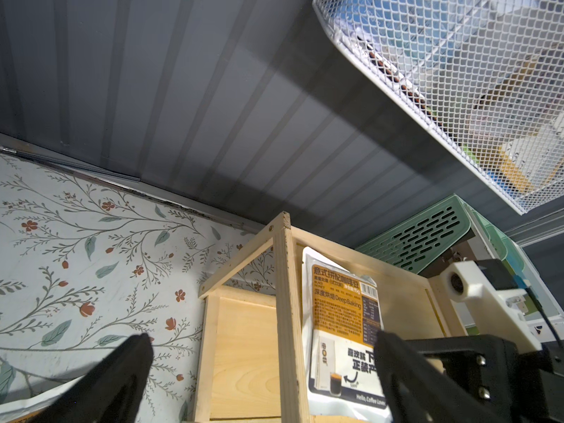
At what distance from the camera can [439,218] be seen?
21.46 inches

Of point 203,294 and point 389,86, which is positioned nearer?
point 389,86

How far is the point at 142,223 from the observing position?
0.369 m

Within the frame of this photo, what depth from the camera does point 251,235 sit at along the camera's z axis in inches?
19.66

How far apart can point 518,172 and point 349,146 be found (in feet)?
0.665

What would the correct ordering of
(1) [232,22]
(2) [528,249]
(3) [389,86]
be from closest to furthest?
(3) [389,86] < (1) [232,22] < (2) [528,249]

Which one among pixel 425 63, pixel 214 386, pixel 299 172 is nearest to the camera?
pixel 425 63

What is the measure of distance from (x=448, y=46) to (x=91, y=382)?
0.310 meters

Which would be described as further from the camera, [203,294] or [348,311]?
[203,294]

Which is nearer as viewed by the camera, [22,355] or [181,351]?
[22,355]

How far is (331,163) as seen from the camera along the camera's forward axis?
1.450 feet

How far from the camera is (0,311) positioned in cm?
22.8

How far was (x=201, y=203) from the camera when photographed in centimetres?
48.1

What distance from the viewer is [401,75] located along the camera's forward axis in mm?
201

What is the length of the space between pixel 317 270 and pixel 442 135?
0.563 feet

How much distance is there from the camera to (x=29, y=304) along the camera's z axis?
9.63 inches

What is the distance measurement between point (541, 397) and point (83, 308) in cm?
43.9

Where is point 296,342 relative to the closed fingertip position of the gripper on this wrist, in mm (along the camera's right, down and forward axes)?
(19, 39, 79)

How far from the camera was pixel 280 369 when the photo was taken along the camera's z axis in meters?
0.172

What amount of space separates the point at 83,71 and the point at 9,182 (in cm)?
17.3

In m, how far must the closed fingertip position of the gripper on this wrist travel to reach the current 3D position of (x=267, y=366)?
0.319

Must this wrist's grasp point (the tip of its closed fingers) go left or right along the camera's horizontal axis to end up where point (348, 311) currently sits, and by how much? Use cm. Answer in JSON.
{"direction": "right", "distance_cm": 6.7}

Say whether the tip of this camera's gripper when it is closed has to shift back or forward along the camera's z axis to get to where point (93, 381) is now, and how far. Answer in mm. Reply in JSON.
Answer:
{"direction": "back", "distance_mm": 30}

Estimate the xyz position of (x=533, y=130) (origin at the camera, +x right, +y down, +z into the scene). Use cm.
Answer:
(24.1, -7.3, 25.4)

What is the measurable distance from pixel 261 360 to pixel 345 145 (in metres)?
0.349

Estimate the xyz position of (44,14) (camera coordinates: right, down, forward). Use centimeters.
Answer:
(-25.2, -19.5, 22.7)

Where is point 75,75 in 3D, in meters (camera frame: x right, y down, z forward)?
(-0.262, -0.162, 0.277)
